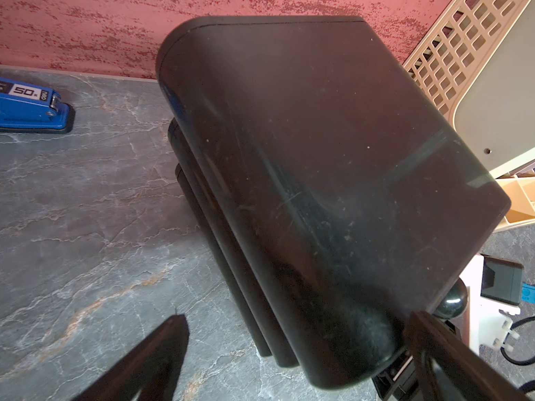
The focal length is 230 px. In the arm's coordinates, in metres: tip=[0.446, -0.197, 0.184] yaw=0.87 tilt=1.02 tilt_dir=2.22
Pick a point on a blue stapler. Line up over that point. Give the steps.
Blue stapler: at (26, 101)
Going straight down, the gripper lands at: (291, 324)
Error right in the picture ≈ -0.232 m
Error up in the picture ≈ 0.180 m
Picture right, in the arm's axes = (cos(yaw), sin(yaw)) = (cos(0.87), sin(0.87)) = (0.645, 0.764)
Picture up, in the arm's axes = (-sin(yaw), cos(yaw)) = (-0.764, 0.645)
Move = error right × picture right + error up × picture up = -0.232 × (0.645, 0.764) + 0.180 × (-0.764, 0.645) = (-0.287, -0.061) m
Goal = tip + move = (0.446, -0.197) + (-0.287, -0.061) = (0.159, -0.258) m
Length of the move = √((-0.287)² + (-0.061)²) = 0.293 m
Lined up already (within 0.02 m)? 0.293 ≥ 0.02, so no
